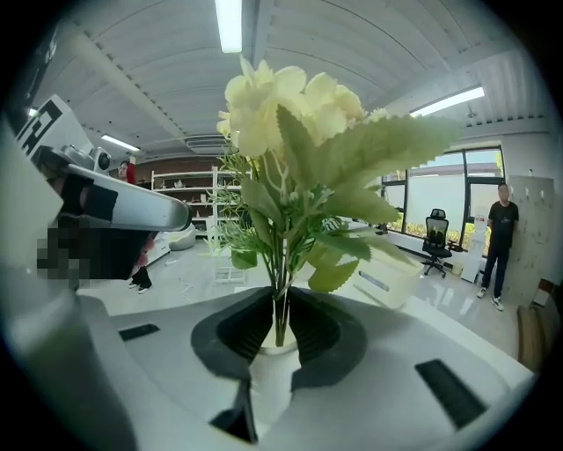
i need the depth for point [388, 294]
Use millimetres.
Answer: I'd estimate 284 mm.
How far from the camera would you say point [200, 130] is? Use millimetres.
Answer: Roughly 2586 mm.
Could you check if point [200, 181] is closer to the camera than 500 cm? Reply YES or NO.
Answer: YES.
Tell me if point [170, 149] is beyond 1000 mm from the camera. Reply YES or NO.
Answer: YES.
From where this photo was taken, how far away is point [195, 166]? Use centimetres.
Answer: I'd estimate 353.0 cm.
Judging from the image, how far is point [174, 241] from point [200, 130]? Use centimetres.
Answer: I'd say 271.2 cm.
